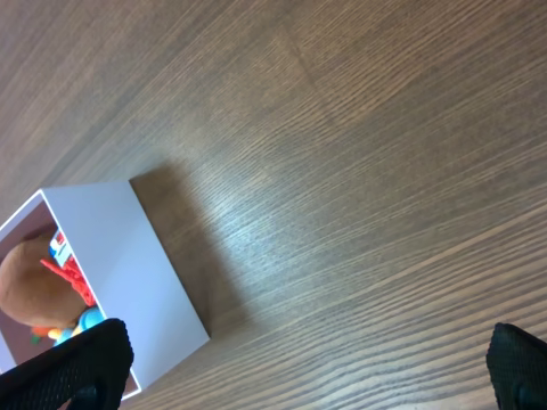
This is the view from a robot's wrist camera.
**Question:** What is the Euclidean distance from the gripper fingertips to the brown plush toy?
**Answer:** 37.7 centimetres.

